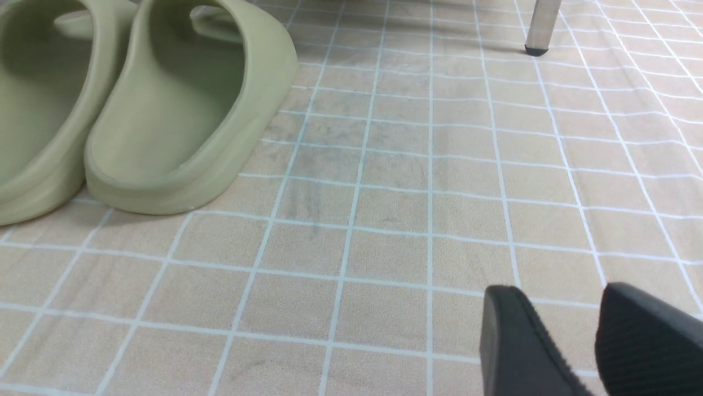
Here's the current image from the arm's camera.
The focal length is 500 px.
**Question:** Can you tell how far the green slippers at 182,110 is from the camera (millimeters)? Tell me briefly.
**Answer:** 369 mm.

**Question:** Say which is more distant from the camera: the surface at 388,287 or the surface at 656,32. Tell me briefly.
**Answer:** Looks like the surface at 656,32.

**Question:** Order the surface at 176,281 and the surface at 48,28 by distance to the camera: which is closest? Tell me briefly.
**Answer:** Going with the surface at 176,281.

**Question:** Who's closer to the camera, the surface at 208,263 or the surface at 402,147? Tell me briefly.
**Answer:** the surface at 208,263

**Question:** please estimate depth for the surface at 548,131
[millimeters] Answer in a sentence.
**Answer:** The surface at 548,131 sits about 396 mm away.

